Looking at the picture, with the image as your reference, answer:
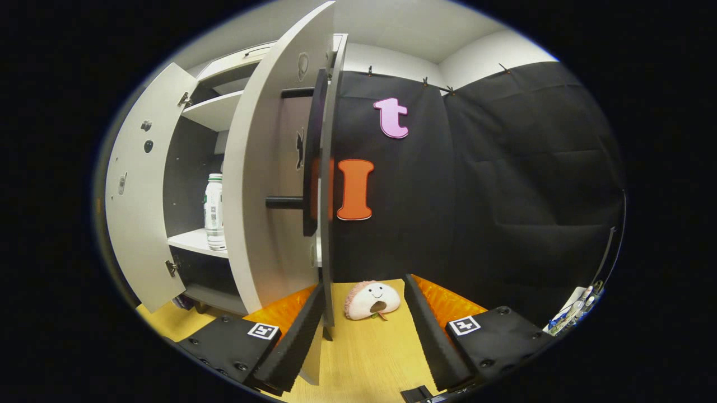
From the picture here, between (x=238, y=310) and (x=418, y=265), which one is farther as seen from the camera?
(x=418, y=265)

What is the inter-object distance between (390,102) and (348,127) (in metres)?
0.324

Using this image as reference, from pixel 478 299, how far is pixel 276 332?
1093 millimetres

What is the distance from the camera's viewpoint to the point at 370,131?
843 millimetres

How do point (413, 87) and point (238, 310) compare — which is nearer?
point (238, 310)

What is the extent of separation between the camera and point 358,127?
834 millimetres

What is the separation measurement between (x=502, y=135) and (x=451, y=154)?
34.2 centimetres

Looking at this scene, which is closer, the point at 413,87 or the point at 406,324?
the point at 406,324

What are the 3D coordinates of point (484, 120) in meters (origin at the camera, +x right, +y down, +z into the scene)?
(0.693, -0.538, 0.701)

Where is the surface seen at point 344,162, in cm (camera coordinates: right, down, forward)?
(-6.8, -22.3, 78.1)

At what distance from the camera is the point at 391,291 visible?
22.46 inches

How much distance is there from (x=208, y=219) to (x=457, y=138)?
1.197 meters

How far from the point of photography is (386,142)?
2.804ft

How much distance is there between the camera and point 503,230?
25.88 inches

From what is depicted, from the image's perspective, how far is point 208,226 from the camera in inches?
12.15

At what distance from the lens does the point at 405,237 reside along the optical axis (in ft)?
2.857

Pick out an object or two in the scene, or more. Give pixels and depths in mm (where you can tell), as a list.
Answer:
- bottle (214,211): 313 mm
- dark handle (309,157)
- round plush toy (372,299): 530 mm

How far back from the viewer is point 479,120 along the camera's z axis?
73.4cm
